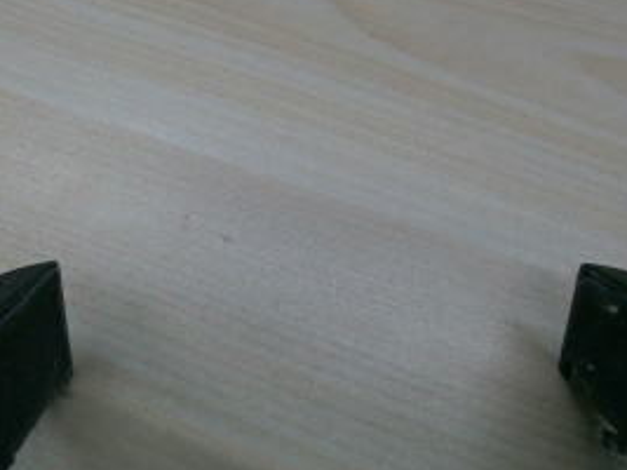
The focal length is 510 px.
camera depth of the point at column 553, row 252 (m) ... 0.114
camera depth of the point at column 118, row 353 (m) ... 0.096
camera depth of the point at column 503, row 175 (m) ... 0.123
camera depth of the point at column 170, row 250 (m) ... 0.107
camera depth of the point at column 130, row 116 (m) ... 0.124
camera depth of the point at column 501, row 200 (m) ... 0.119
